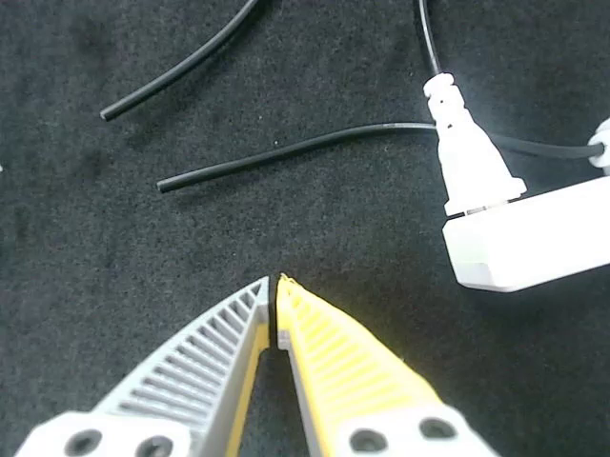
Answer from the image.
Operator: the depth at the point at x=247, y=227?
[A] 12.2 inches
[B] 3.6 inches
[C] 8.1 inches
[D] 5.4 inches
Robot: [D] 5.4 inches
Operator: In the actual world, the point at x=48, y=291 is how far from the point at x=572, y=337?
[A] 6.4 inches
[B] 4.4 inches
Robot: [A] 6.4 inches
Operator: Please report the distance between the lens and the point at x=572, y=337.
[A] 11.2 inches
[B] 7.7 inches
[C] 16.4 inches
[D] 5.3 inches
Robot: [D] 5.3 inches
